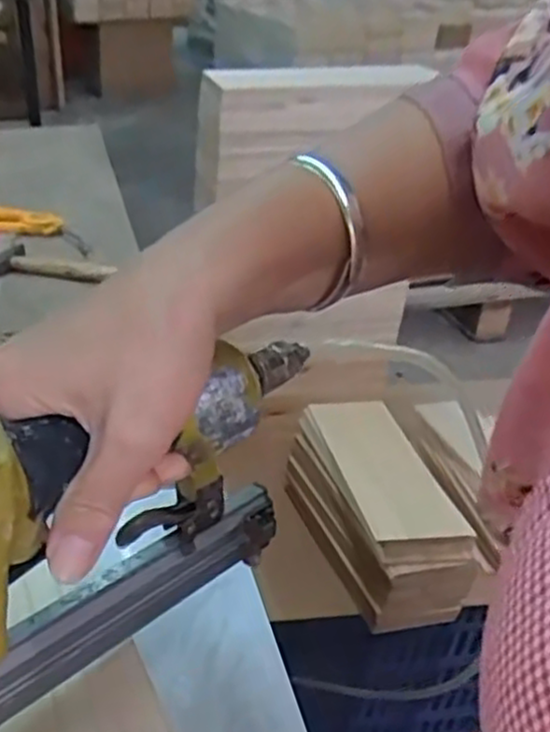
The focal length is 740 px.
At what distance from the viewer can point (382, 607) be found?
78.8cm

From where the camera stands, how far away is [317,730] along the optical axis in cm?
96.0

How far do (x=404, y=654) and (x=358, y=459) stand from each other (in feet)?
1.02

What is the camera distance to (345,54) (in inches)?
91.98

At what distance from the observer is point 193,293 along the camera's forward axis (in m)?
0.28

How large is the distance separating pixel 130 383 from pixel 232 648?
0.24 m

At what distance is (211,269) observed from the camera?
0.28 m

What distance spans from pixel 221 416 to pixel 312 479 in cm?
53.7

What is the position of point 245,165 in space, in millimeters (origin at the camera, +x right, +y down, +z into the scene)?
(-45, -227, 967)

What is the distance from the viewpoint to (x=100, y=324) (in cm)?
27.0

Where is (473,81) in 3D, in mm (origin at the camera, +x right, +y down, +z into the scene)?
(77, -110, 356)

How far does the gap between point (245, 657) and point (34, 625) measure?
172 millimetres

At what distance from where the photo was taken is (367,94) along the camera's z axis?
1003 millimetres

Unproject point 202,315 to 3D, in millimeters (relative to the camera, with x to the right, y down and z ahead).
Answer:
(-28, -16, 277)

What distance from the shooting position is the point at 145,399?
0.840 ft

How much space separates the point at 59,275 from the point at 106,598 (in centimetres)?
67.4

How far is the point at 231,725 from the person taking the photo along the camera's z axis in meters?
0.38

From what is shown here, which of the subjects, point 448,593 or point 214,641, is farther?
point 448,593
